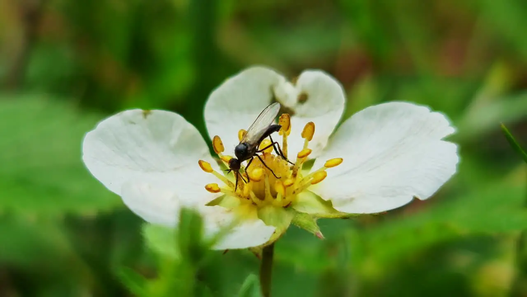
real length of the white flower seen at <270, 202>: 1.8 cm
